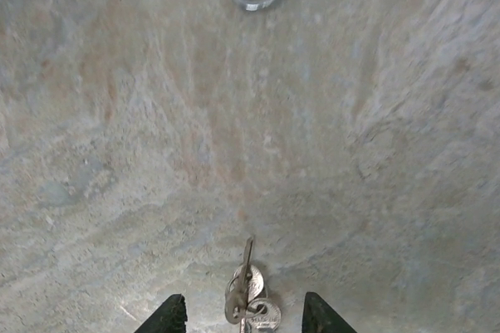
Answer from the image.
Q: How far is the key at (266,320) from the end effector fingertips (millimetres)?
A: about 67 mm
